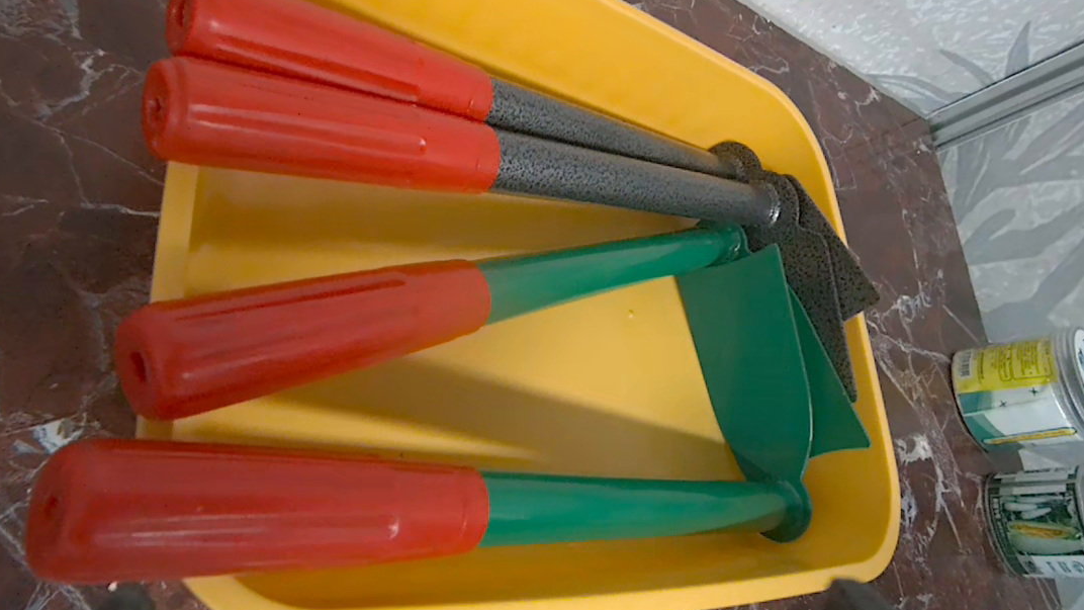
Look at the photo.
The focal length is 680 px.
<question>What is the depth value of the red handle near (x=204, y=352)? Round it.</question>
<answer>Depth: 15 centimeters.</answer>
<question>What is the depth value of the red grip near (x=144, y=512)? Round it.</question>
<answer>Depth: 13 centimeters.</answer>
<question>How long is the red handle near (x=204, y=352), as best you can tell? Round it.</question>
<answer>I'd put the red handle near (x=204, y=352) at 11 centimeters.</answer>
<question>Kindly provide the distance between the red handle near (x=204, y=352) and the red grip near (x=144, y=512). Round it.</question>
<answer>They're about 3 centimeters apart.</answer>
